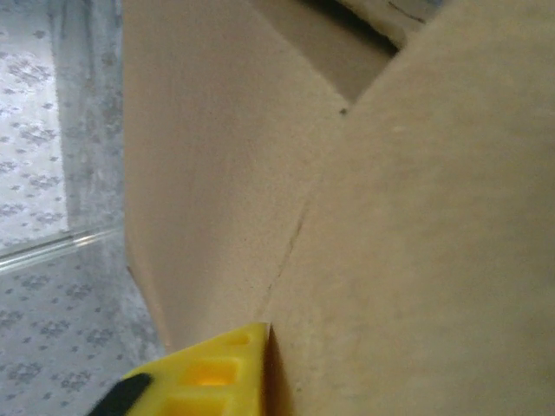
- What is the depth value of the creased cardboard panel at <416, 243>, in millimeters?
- 58 mm
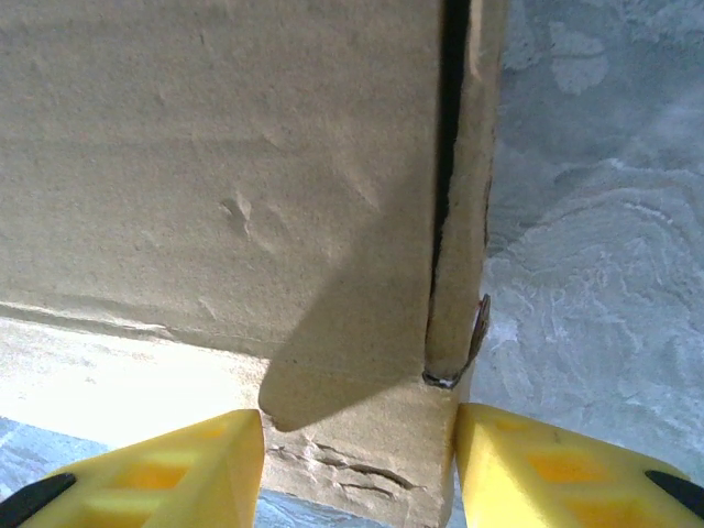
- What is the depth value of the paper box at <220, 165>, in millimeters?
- 75 mm
